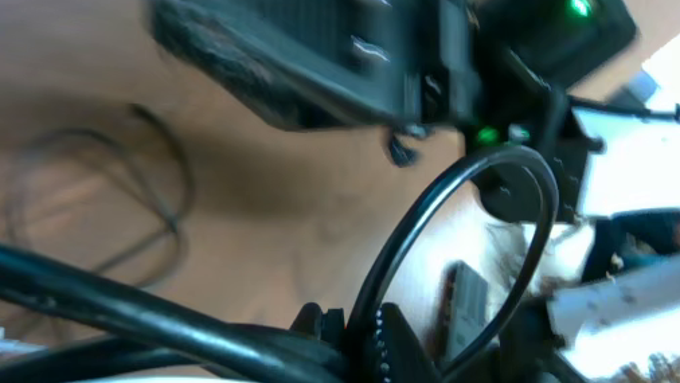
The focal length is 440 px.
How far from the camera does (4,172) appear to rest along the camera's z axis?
0.358 m

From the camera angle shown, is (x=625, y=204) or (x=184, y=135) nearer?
(x=625, y=204)

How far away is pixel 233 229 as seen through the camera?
18.13 inches

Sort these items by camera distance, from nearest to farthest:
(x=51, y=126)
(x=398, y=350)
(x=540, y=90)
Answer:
(x=398, y=350)
(x=540, y=90)
(x=51, y=126)

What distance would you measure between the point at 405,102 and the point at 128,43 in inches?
18.89

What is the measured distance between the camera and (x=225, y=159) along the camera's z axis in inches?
20.14

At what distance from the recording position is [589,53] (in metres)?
0.211

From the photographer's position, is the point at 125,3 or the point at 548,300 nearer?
the point at 548,300

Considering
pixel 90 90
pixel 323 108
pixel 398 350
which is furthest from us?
pixel 90 90

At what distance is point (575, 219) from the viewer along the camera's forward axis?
0.260 metres

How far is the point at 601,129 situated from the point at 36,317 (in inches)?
15.45

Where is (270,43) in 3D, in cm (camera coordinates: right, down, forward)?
(-2.2, -4.8, 14.1)

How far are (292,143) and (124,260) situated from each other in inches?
11.26

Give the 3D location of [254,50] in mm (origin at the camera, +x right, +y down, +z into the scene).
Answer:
(-27, -45, 138)

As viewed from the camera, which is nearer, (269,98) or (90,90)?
(269,98)

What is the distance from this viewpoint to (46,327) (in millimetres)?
315

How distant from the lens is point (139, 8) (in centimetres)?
57.7

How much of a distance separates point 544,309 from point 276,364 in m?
0.396

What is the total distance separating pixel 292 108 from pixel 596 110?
185mm

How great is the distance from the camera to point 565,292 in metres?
0.406

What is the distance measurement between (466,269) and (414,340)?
0.601m

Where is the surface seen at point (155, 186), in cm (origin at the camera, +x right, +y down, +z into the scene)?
(-18.2, -0.6, 43.4)

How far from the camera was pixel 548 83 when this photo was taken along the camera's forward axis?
0.226m
